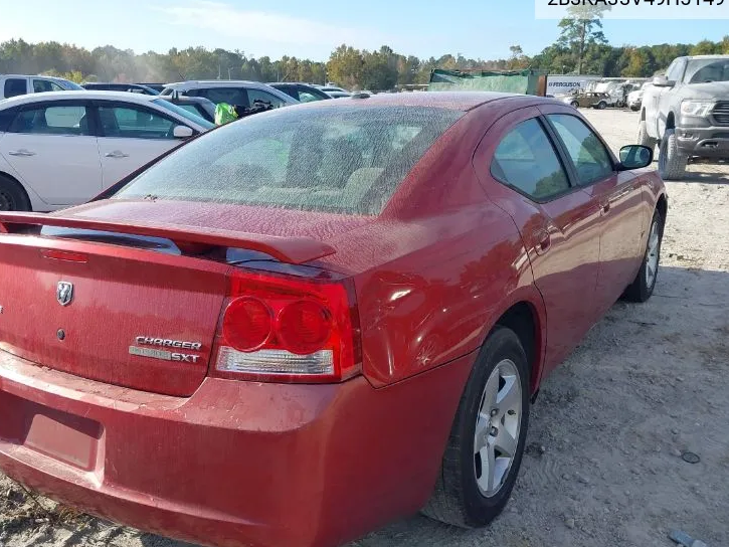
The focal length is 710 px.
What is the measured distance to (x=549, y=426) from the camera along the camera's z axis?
138 inches

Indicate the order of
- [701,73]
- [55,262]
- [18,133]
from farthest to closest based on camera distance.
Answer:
[701,73], [18,133], [55,262]

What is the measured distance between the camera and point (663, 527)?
2.71 m

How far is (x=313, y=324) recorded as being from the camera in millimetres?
1904

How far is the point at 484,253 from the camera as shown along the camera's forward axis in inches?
99.6

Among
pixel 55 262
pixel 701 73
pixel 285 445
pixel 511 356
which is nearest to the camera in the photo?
pixel 285 445

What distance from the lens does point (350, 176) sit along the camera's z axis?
2670 mm

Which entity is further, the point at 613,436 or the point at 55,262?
the point at 613,436

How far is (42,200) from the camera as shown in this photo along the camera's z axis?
7.77 meters

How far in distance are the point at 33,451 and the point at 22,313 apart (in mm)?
439

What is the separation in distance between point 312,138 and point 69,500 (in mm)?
1667

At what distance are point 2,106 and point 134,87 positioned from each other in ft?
38.6

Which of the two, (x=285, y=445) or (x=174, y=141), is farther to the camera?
(x=174, y=141)

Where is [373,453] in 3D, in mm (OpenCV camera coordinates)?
(26, 511, 2008)

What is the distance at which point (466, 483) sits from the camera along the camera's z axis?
8.00 ft

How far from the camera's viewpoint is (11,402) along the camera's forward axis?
7.29 feet

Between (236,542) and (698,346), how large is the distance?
361 cm

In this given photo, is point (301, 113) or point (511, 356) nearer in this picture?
point (511, 356)

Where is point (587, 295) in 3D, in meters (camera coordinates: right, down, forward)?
(1.14, 0.11, 3.67)

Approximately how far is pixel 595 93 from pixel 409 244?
47.2 meters

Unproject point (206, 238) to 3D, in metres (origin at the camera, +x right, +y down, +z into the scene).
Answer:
(-0.43, -0.09, 1.92)

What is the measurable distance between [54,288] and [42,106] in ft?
21.4

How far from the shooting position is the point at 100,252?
2052mm
